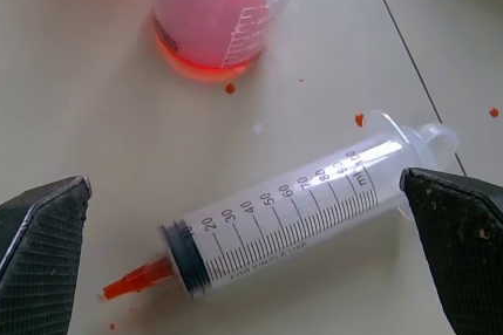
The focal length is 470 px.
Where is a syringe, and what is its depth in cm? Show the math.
Position in the image: (286, 214)
Edge pixels: (261, 184), (298, 252)
Span in pixels = √((298 - 261)² + (252 - 184)²) = 77 px
True span ≈ 3.7 cm
Distance from the camera = focal length × true span / span in pixels = 470 × 3.7 / 77 = 22.6 cm
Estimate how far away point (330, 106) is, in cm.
26.8
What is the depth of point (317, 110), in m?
0.27
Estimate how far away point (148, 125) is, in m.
0.25
